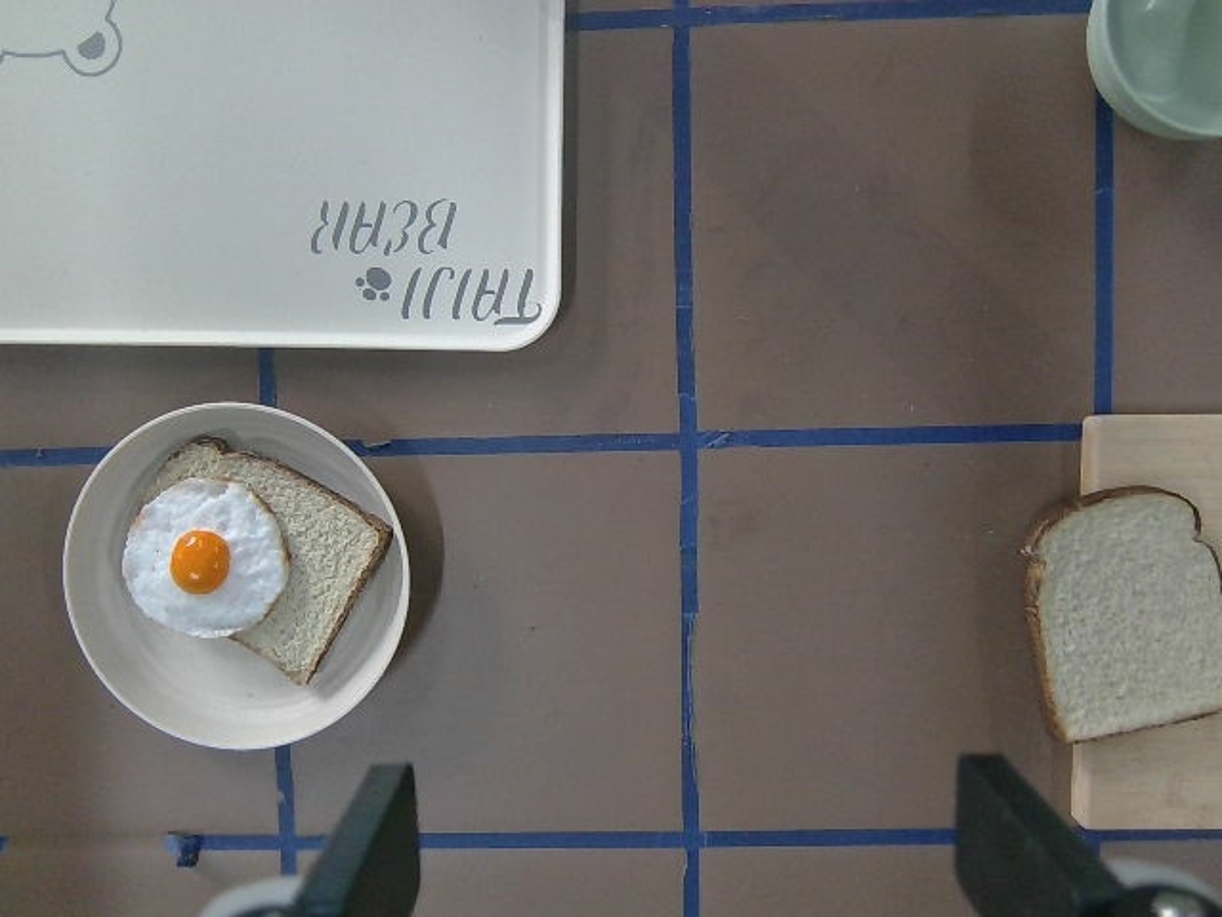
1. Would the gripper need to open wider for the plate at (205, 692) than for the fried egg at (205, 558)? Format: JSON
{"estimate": "yes"}
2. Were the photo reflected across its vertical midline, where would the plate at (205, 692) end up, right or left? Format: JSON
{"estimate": "right"}
